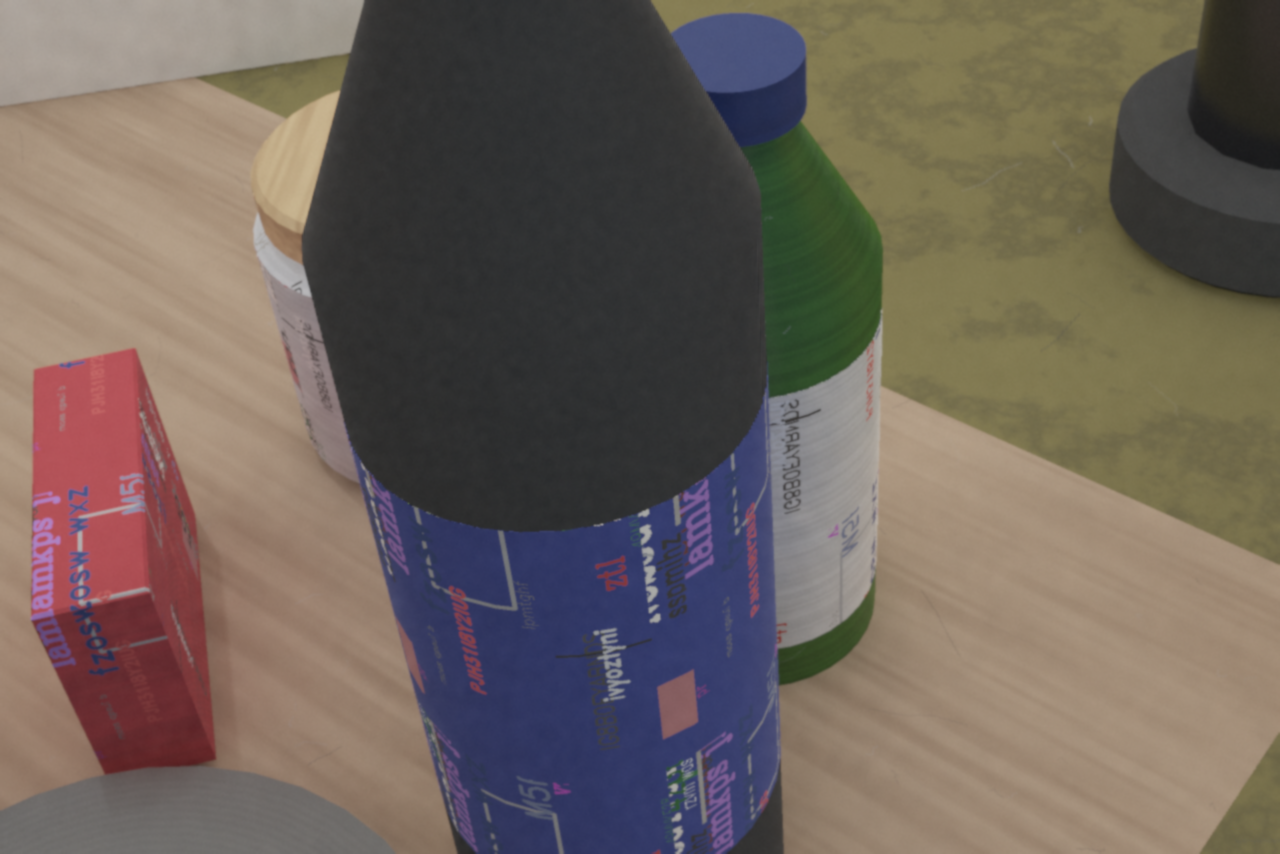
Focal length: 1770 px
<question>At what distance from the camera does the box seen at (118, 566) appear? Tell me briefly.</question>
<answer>Looks like 40.9cm.</answer>
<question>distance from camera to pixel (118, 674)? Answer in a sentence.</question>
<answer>That's 41.8cm.</answer>
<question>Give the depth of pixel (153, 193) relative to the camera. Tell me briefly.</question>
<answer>Close to 63.1cm.</answer>
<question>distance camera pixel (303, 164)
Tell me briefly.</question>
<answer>Roughly 46.9cm.</answer>
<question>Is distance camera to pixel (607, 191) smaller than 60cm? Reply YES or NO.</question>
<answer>YES</answer>
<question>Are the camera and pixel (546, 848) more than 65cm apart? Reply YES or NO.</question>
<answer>NO</answer>
